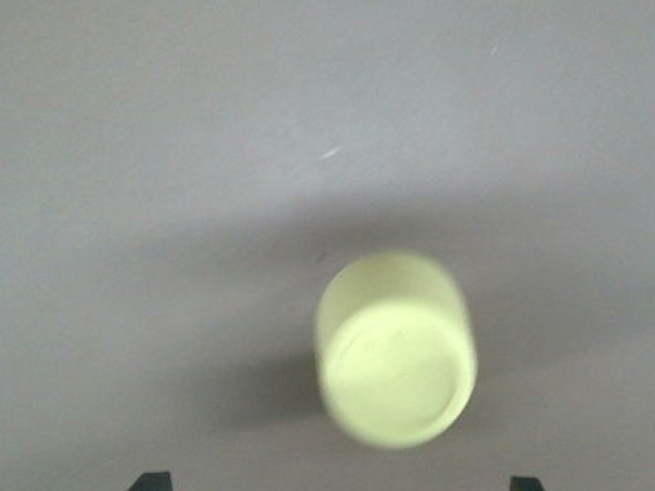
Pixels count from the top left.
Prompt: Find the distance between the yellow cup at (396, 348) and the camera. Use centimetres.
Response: roughly 20.2 centimetres

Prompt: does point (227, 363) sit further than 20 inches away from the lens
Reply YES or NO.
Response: NO

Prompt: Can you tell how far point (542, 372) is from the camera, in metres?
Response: roughly 0.287 metres

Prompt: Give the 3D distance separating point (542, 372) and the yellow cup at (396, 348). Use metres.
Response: roughly 0.125 metres

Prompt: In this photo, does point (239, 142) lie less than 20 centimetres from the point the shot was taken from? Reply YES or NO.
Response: NO

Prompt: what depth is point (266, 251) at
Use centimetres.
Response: roughly 29.2 centimetres

